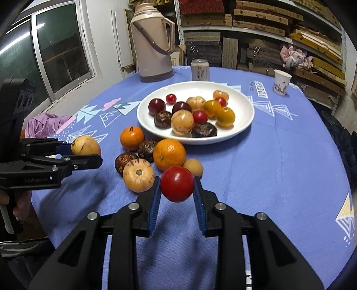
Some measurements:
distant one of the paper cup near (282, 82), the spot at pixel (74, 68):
The spot at pixel (74, 68)
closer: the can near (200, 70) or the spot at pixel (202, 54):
The can near (200, 70)
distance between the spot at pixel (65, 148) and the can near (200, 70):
437 mm
